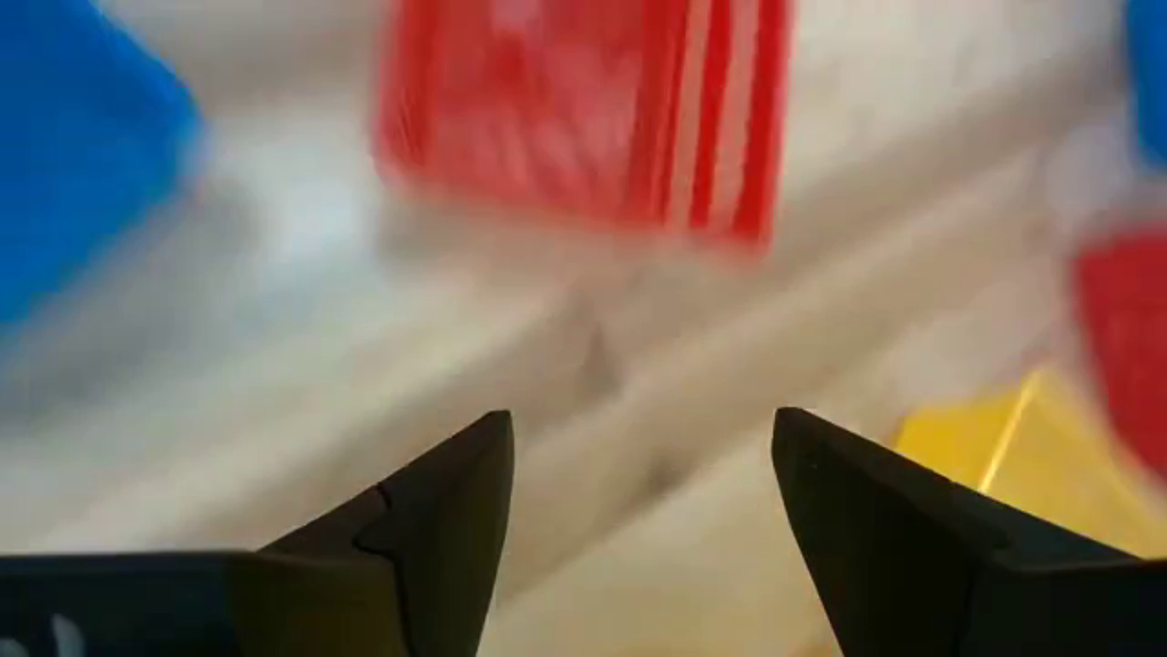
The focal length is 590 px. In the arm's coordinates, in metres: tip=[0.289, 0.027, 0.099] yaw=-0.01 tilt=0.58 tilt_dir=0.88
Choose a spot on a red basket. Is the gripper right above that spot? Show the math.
Red basket: at (589, 110)
Where the gripper would land: (501, 414)
Offset right in the image ~ 0.032 m
Offset up in the image ~ 0.117 m
Image right, in the arm's axes = (cos(yaw), sin(yaw)) = (cos(-0.01), sin(-0.01)) = (1.000, -0.010)
Image up, in the arm's axes = (-sin(yaw), cos(yaw)) = (0.010, 1.000)
Move = offset right * image right + offset up * image up = 0.032 * (1.000, -0.010) + 0.117 * (0.010, 1.000) = (0.033, 0.117) m
New position = tip + move = (0.289, 0.027) + (0.033, 0.117) = (0.322, 0.144) m
Length of the move = sqrt(0.033**2 + 0.117**2) = 0.122 m
Lined up (within 0.02 m)? 0.122 >= 0.02, so no
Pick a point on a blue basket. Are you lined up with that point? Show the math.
Blue basket: at (99, 115)
Where the gripper would land: (501, 414)
Offset right in the image ~ -0.125 m
Offset up in the image ~ 0.092 m
Image right, in the arm's axes = (cos(yaw), sin(yaw)) = (cos(-0.01), sin(-0.01)) = (1.000, -0.010)
Image up, in the arm's axes = (-sin(yaw), cos(yaw)) = (0.010, 1.000)
Move = offset right * image right + offset up * image up = -0.125 * (1.000, -0.010) + 0.092 * (0.010, 1.000) = (-0.124, 0.093) m
New position = tip + move = (0.289, 0.027) + (-0.124, 0.093) = (0.165, 0.120) m
Length of the move = sqrt((-0.124)**2 + 0.093**2) = 0.155 m
Lined up (within 0.02 m)? 0.155 >= 0.02, so no
